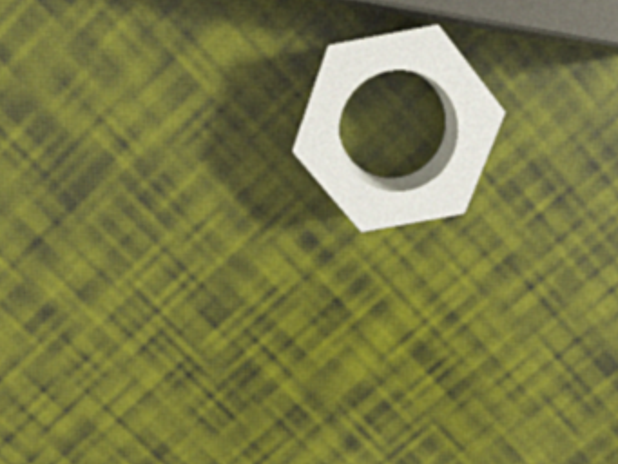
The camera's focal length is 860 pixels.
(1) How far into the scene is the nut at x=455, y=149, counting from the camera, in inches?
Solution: 4.7
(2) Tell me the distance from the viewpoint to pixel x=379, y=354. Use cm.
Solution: 14.1
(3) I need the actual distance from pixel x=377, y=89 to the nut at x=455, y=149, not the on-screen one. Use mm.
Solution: 19
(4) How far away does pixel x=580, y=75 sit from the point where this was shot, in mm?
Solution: 131
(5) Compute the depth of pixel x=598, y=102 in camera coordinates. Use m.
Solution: 0.132
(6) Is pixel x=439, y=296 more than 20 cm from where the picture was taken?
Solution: Nope.
